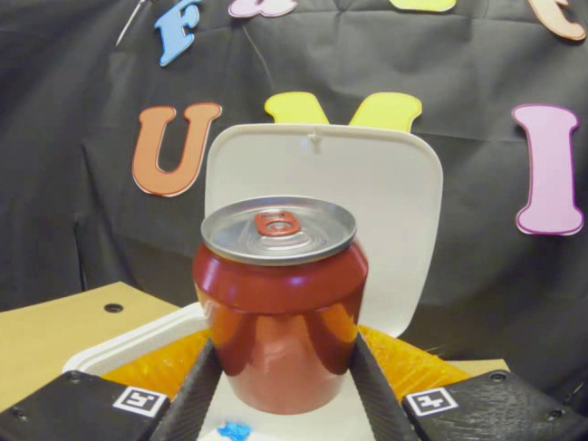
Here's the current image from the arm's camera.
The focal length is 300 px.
Which is nearer in depth, the surface at (x=338, y=247) or the surface at (x=219, y=203)?
=> the surface at (x=338, y=247)
depth from camera for the red pop can near (x=280, y=308)
=> 81 mm
What's the depth of the surface at (x=490, y=318) in this frame?
=> 489 mm
I need the actual distance from the surface at (x=219, y=203) to the red pop can near (x=280, y=308), not the on-screen one.
=> 187 mm
